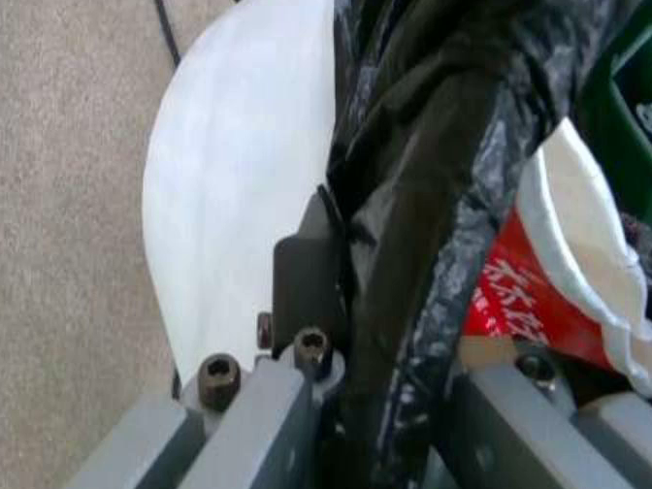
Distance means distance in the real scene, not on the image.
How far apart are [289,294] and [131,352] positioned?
0.35 meters

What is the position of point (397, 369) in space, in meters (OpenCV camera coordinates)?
(0.011, 0.015, 0.078)

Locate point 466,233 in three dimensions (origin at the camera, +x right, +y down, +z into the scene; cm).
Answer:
(2.2, -0.1, 7.6)

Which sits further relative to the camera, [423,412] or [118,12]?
[118,12]

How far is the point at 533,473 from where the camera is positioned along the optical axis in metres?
0.07

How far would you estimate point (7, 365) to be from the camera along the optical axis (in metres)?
0.34

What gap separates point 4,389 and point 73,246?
0.10 metres

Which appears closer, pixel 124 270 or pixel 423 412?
pixel 423 412

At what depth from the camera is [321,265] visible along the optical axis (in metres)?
0.11

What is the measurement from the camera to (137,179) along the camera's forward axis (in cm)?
42.1

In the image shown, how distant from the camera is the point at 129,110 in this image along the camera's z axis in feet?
1.37

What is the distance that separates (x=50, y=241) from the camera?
369mm

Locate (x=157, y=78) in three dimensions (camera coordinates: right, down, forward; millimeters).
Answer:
(-160, -119, 437)

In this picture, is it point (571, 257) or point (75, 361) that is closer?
point (571, 257)

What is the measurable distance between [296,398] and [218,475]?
0.02 m

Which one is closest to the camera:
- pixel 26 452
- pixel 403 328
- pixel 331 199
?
pixel 403 328

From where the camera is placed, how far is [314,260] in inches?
4.42

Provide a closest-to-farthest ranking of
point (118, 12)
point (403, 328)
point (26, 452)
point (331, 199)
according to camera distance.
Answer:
1. point (403, 328)
2. point (331, 199)
3. point (26, 452)
4. point (118, 12)

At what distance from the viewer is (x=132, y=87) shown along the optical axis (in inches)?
16.52

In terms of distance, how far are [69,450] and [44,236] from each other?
0.13 m

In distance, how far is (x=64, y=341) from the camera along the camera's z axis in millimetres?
375

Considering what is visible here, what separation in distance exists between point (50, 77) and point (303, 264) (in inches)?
13.97

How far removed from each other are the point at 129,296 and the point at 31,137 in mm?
128
